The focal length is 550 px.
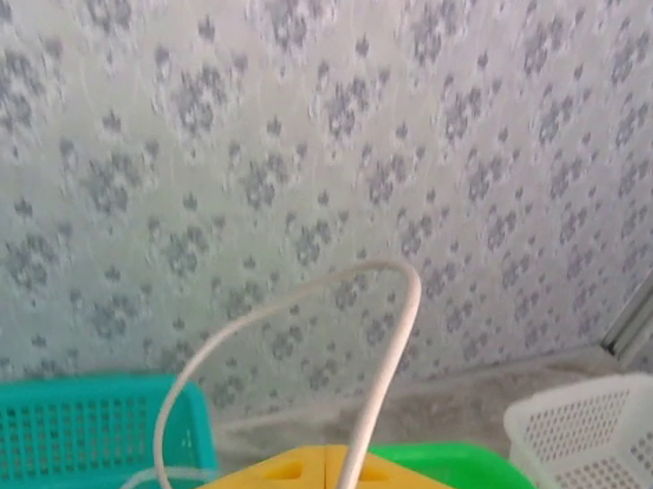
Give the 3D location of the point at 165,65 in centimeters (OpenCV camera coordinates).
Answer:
(-10.4, -11.6, 35.6)

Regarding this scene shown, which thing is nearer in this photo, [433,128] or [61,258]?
[61,258]

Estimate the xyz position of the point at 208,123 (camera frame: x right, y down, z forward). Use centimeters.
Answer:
(-8.4, -8.6, 39.1)

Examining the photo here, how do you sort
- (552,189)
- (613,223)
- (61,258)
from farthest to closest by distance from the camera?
(613,223) > (552,189) > (61,258)

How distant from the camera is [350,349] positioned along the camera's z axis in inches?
24.46

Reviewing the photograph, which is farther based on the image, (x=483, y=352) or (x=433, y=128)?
(x=483, y=352)

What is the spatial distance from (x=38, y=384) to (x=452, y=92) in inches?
16.86

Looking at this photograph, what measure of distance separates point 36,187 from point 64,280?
8.4 cm

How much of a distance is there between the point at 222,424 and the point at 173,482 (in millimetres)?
123

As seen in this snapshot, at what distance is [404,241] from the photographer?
0.551 metres

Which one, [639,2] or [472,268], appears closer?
[639,2]

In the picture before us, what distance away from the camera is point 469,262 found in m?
0.616

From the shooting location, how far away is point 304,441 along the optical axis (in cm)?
59.3

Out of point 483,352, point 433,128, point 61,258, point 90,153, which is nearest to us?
point 90,153

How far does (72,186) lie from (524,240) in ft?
1.586

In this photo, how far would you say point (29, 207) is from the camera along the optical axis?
1.219ft

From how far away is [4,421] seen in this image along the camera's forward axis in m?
0.440

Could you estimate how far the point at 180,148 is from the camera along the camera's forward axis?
0.393 metres

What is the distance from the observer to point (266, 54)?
380mm

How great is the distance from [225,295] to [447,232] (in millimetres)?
238

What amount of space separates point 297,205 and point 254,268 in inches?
2.78

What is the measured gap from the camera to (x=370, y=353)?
25.37 inches

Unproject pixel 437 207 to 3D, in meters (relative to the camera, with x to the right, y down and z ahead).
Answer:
(0.109, -0.036, 0.540)
